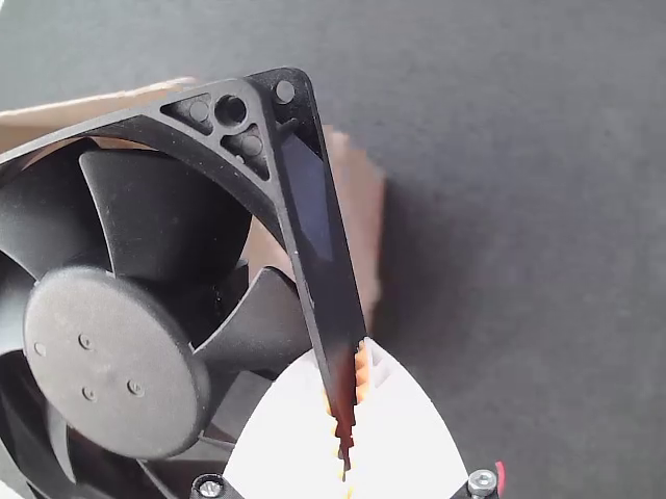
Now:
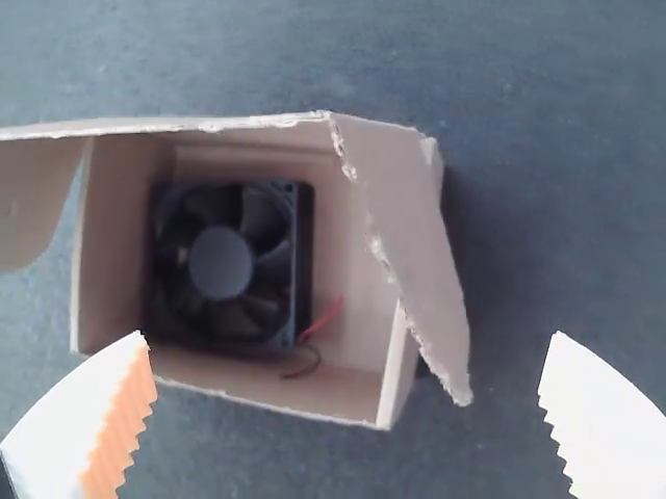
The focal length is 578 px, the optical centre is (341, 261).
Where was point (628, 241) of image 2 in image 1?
[559, 246]
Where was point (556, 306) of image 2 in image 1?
[492, 309]
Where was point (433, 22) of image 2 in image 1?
[380, 69]
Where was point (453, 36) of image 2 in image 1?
[396, 80]
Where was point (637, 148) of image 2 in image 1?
[565, 160]
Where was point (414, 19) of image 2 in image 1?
[364, 68]
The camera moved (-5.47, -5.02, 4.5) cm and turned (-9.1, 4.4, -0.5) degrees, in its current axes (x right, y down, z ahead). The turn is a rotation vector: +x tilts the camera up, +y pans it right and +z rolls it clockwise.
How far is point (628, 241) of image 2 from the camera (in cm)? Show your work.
In image 1: (559, 246)
Lens distortion: too large to triangulate
Depth ≈ 29.1 cm
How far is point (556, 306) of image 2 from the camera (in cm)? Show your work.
In image 1: (492, 309)
Lens distortion: too large to triangulate
Depth ≈ 30.2 cm
